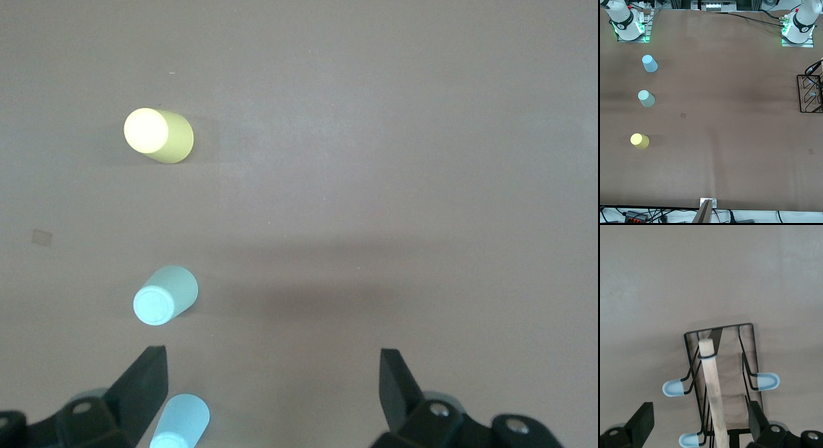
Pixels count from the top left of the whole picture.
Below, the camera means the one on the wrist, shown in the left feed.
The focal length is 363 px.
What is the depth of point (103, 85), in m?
0.531
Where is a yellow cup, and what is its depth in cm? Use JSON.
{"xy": [160, 135], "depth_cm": 45.4}
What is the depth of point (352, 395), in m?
0.590
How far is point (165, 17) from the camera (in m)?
0.519
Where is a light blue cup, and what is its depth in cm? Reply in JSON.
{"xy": [180, 423], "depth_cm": 53.3}
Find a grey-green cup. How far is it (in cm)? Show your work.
Location: (165, 294)
Opposite edges: (141, 320), (190, 272)
Span in pixels = √((190 - 141)² + (320 - 272)²) = 69 px
Actual span ≈ 9.8 cm
Distance = focal length · actual span / span in pixels = 363 · 9.8 / 69 = 51.6 cm
